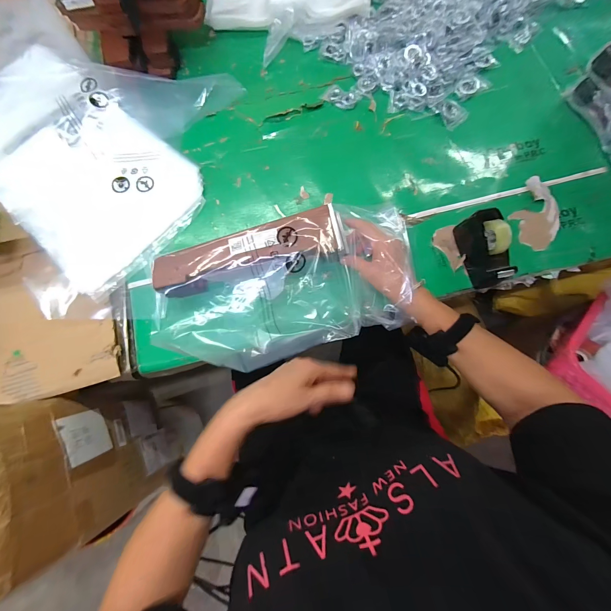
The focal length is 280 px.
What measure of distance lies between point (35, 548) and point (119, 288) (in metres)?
0.350

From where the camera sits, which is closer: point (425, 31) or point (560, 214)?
point (560, 214)

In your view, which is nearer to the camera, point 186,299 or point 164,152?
point 186,299

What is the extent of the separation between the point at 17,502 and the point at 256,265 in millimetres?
411

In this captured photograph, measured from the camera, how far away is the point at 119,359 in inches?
18.00

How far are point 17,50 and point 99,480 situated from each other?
85.3 cm

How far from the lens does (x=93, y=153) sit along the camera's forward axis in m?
0.532

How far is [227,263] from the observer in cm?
45.1

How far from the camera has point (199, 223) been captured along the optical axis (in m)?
0.514

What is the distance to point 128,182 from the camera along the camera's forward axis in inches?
20.69

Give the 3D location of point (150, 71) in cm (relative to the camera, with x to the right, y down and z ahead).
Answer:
(-31.4, -47.3, 57.5)

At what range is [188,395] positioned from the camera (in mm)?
1025

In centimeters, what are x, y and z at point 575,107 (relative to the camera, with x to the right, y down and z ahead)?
(49.4, -36.2, 52.1)

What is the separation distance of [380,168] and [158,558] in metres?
0.620

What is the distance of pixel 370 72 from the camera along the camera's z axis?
553 mm

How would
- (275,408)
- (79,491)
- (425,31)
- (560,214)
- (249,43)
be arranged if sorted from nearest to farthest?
(275,408)
(79,491)
(560,214)
(425,31)
(249,43)

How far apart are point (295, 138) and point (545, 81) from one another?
1.619ft

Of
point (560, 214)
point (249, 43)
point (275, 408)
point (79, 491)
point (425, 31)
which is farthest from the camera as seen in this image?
point (249, 43)

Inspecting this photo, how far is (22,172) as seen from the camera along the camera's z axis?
51.4cm

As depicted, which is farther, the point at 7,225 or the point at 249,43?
the point at 249,43

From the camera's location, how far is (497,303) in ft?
2.982

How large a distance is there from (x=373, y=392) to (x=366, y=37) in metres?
0.675

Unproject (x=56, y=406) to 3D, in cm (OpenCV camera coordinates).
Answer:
(-37.7, 15.2, 43.0)
